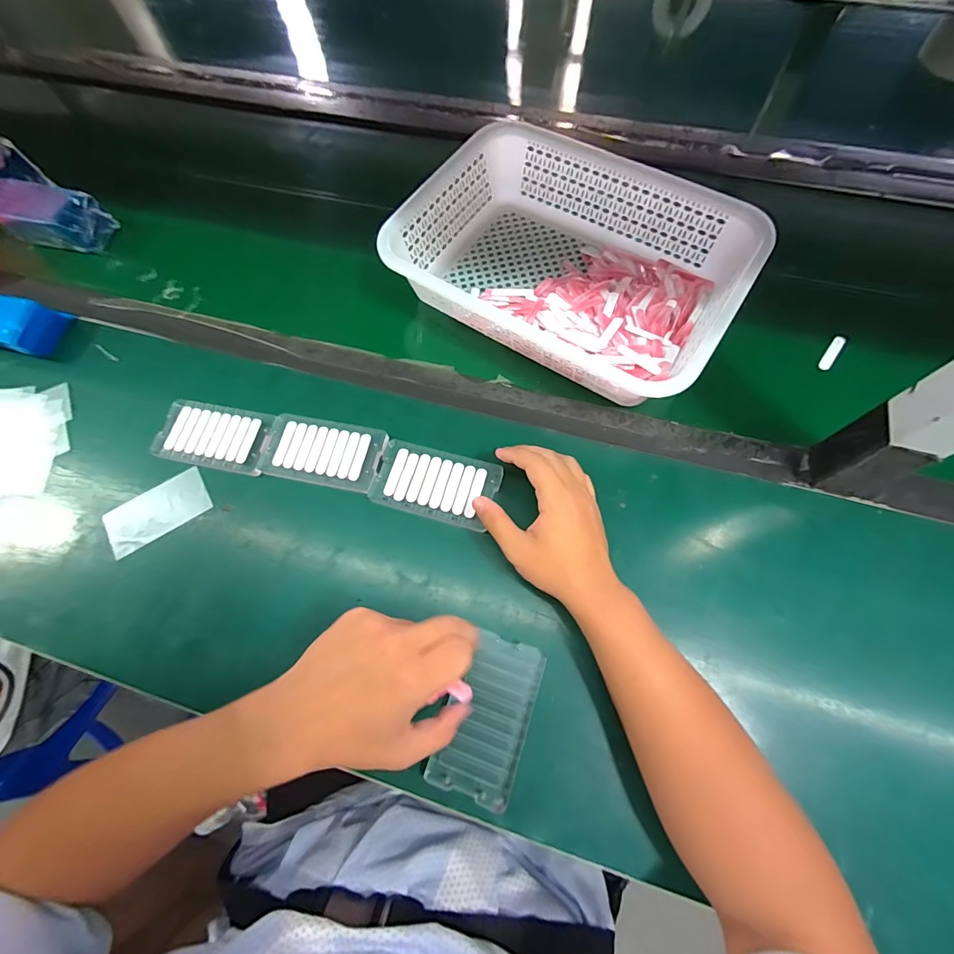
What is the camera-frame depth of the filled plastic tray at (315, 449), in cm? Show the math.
Opposite edges: (269, 442), (379, 463)
Real size parallel to the image plane ≈ 11.7 cm
Apparent size = √((379 − 269)² + (463 − 442)²) = 112 px
Focal length ≈ 430 px
Distance = focal length × real size / apparent size = 430 × 11.7 / 112 = 44.9 cm
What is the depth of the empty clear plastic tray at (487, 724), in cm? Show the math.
Opposite edges: (522, 643), (462, 794)
Real size parallel to the image plane ≈ 13.6 cm
Apparent size = √((522 − 462)² + (794 − 643)²) = 162 px
Distance = focal length × real size / apparent size = 430 × 13.6 / 162 = 36.1 cm
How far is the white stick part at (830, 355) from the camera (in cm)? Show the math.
Opposite edges: (842, 336), (820, 371)
Real size parallel to the image plane ≈ 4.6 cm
Apparent size = √((842 − 820)² + (371 − 336)²) = 41 px
Distance = focal length × real size / apparent size = 430 × 4.6 / 41 = 48.2 cm
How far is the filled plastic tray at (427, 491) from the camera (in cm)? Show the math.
Opposite edges: (379, 465), (493, 497)
Real size parallel to the image plane ≈ 11.9 cm
Apparent size = √((493 − 379)² + (497 − 465)²) = 118 px
Distance = focal length × real size / apparent size = 430 × 11.9 / 118 = 43.4 cm
